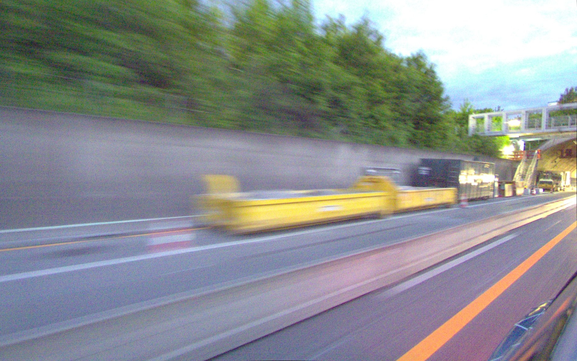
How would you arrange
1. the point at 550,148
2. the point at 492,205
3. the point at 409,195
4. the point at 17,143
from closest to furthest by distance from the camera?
the point at 17,143
the point at 409,195
the point at 492,205
the point at 550,148

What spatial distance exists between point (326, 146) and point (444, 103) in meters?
17.4

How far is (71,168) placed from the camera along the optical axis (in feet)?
26.0

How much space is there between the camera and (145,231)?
766 cm

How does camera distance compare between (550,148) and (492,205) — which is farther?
(550,148)

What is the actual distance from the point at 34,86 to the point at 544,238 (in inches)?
569

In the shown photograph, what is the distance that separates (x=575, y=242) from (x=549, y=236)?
1.84 ft

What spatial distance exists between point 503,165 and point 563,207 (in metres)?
22.5

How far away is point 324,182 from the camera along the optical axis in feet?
47.1

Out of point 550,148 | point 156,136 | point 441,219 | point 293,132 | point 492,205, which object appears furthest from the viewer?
point 550,148

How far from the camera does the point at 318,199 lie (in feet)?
27.6

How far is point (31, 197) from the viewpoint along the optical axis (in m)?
7.34

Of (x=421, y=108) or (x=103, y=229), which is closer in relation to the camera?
(x=103, y=229)

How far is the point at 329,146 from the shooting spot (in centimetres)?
1450

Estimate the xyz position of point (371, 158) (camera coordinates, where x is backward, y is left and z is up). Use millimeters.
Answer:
(-16998, -4967, 1047)

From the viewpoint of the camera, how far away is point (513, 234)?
799cm

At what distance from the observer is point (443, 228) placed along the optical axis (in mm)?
8759

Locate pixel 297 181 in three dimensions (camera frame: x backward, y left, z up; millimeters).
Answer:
(-13258, -592, -192)

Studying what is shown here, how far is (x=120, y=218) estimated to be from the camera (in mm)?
8434

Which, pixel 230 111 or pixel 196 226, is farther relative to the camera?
pixel 230 111

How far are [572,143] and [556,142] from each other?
763 cm

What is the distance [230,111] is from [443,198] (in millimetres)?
10682

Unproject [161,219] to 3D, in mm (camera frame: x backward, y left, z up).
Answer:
(-9065, 3754, -1236)
